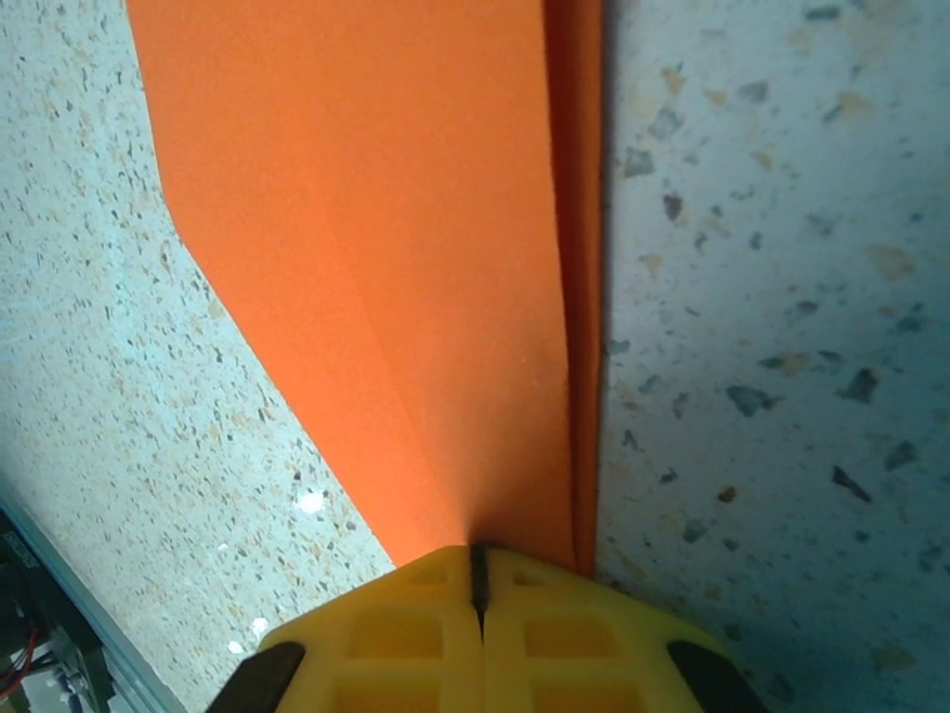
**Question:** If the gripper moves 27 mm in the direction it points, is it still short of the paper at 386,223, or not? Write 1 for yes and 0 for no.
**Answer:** 0

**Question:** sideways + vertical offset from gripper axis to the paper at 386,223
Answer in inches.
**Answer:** 0.5 in left / 2.1 in up

